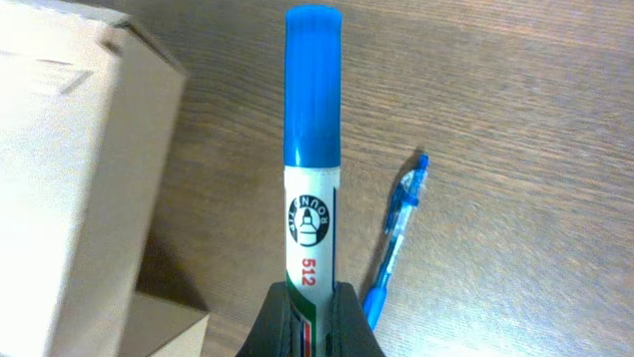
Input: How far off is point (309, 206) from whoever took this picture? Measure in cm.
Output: ~7.8cm
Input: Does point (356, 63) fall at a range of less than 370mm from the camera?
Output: yep
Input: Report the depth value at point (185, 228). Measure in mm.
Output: ~234mm
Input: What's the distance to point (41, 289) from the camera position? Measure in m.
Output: ~0.136m
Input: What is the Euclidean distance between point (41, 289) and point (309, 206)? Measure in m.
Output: ~0.136m
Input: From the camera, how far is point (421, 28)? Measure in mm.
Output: ~220mm
